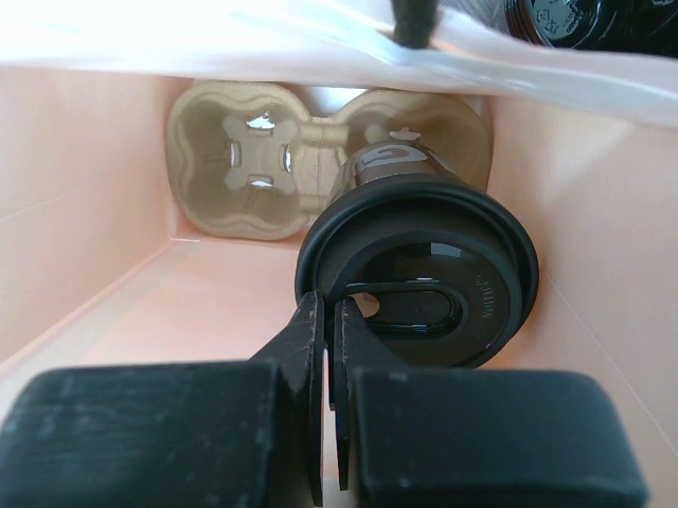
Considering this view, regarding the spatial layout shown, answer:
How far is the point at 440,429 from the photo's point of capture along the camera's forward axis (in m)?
0.031

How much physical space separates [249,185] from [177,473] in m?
0.281

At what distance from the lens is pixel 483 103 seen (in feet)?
0.882

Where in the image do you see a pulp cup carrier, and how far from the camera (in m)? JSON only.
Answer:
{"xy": [245, 159], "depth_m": 0.293}

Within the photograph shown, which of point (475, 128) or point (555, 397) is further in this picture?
point (475, 128)

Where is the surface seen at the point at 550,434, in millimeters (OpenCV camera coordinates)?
(16, 14, 31)

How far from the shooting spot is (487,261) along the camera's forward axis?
0.131 m

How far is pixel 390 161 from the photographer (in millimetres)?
169

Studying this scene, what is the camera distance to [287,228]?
0.956 feet

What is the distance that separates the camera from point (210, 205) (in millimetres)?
294

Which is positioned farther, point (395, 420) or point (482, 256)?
point (482, 256)

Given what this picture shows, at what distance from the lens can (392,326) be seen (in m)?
0.150

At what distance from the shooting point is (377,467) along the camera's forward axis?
3.0 cm

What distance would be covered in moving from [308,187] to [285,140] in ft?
0.117

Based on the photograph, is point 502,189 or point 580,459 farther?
point 502,189

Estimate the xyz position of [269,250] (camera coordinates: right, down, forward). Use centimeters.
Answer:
(-5.0, -0.2, 29.1)

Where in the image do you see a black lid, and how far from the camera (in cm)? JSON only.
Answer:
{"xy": [424, 266], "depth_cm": 13.4}

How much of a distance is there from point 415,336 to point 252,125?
0.200m
